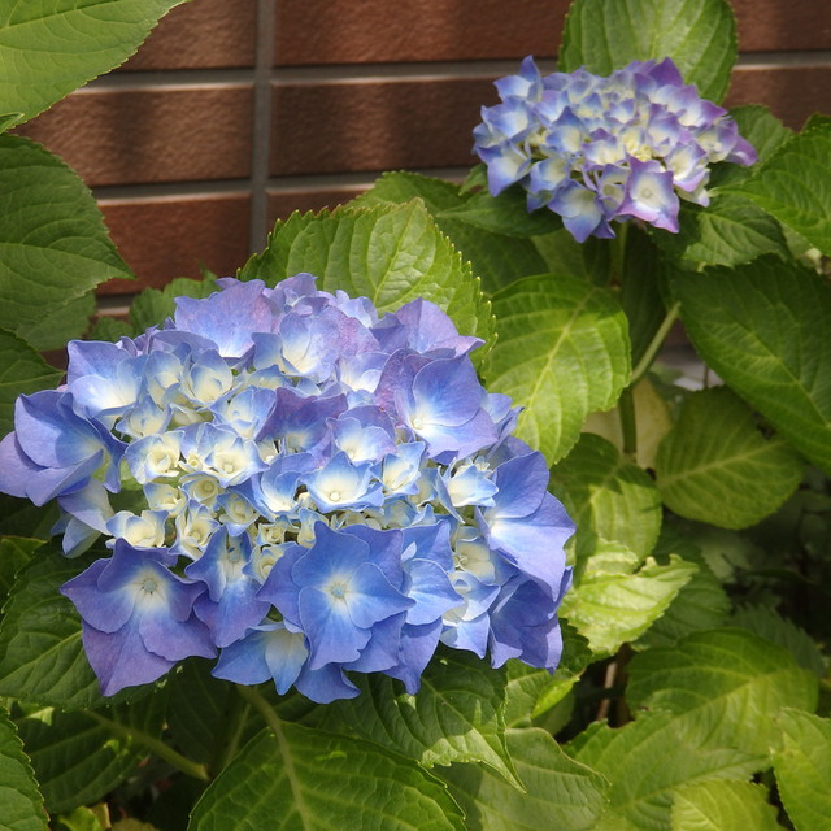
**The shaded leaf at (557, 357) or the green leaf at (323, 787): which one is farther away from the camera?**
The shaded leaf.

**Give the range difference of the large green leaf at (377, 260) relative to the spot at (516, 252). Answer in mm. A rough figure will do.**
Around -158 millimetres.

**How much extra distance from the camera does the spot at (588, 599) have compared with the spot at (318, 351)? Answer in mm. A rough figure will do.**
Around 167 millimetres.

